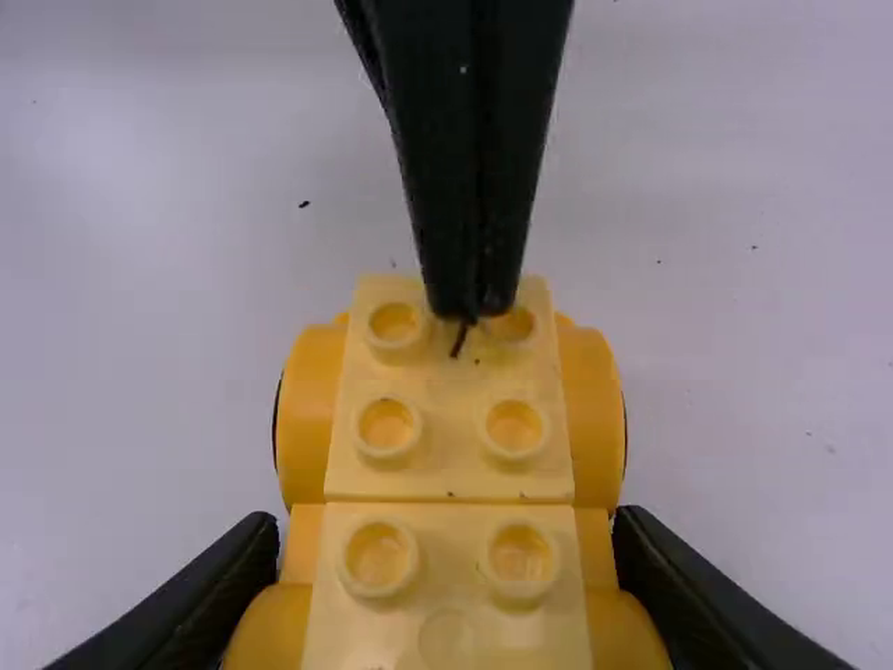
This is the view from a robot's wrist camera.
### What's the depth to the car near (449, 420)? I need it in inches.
Roughly 2.8 inches

